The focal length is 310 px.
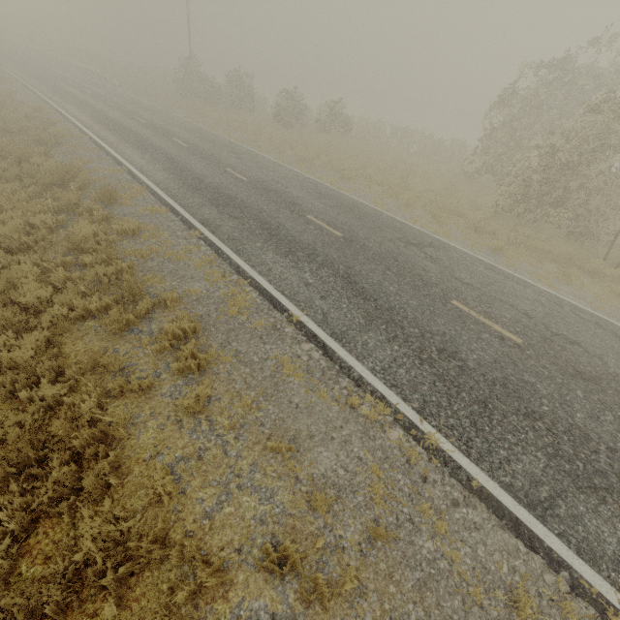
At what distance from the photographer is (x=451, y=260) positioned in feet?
32.7

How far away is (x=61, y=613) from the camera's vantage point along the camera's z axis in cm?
317

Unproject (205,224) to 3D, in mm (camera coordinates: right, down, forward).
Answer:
(-3299, -2716, 9820)

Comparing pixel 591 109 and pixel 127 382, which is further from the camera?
pixel 591 109

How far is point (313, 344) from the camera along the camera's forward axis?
643 cm

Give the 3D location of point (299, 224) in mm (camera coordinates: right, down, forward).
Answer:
(-344, -2902, 10492)

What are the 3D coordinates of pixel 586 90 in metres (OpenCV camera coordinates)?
(13.18, -10.46, 14.77)

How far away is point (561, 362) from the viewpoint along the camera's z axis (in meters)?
6.61

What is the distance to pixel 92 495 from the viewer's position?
3.89m

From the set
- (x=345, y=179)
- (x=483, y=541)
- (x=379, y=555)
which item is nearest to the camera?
(x=379, y=555)

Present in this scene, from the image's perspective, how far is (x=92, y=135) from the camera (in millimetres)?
16266

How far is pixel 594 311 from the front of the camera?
8.76 meters

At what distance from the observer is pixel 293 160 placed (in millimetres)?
18250

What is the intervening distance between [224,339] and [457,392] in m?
4.57

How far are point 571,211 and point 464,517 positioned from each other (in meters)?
12.4

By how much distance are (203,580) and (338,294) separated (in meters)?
5.77

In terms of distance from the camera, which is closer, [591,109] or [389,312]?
[389,312]

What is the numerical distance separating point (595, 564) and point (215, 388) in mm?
5679

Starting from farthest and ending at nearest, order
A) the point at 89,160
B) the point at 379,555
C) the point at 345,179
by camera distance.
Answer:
the point at 345,179 → the point at 89,160 → the point at 379,555

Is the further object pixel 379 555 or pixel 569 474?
pixel 569 474

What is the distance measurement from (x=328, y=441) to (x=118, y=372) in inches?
149

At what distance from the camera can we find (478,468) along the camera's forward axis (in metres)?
4.65
